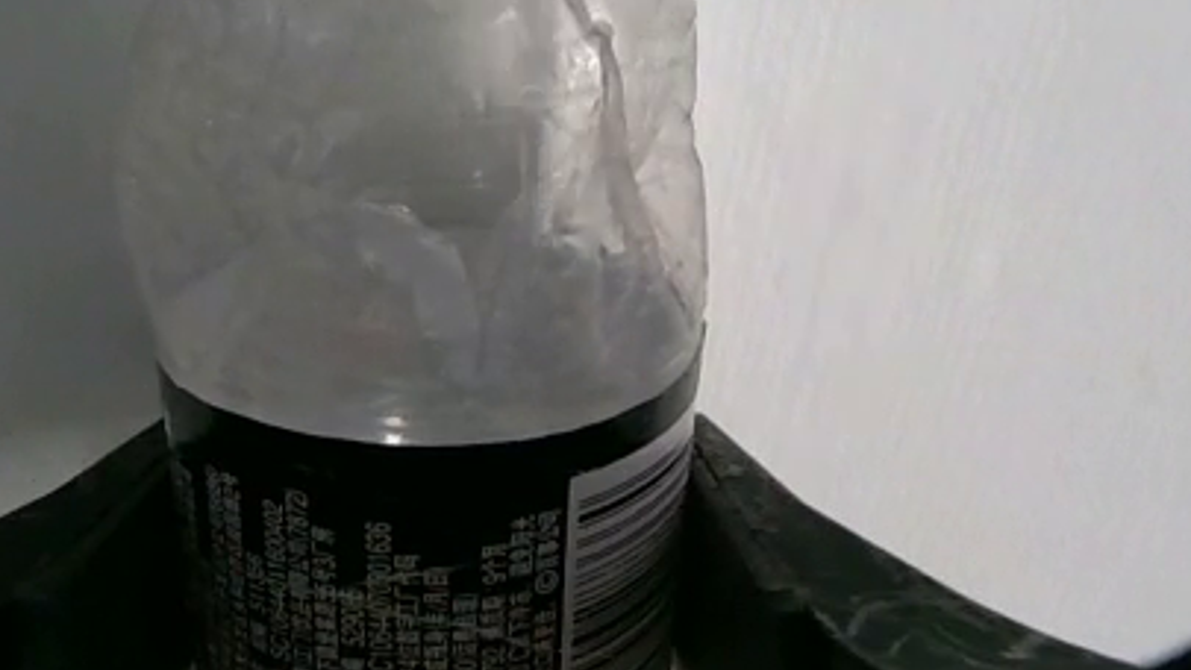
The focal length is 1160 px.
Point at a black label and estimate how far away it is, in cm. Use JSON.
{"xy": [436, 618], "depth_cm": 9.8}
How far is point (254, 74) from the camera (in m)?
0.091
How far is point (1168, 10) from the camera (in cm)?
16.9
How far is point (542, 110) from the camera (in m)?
0.090
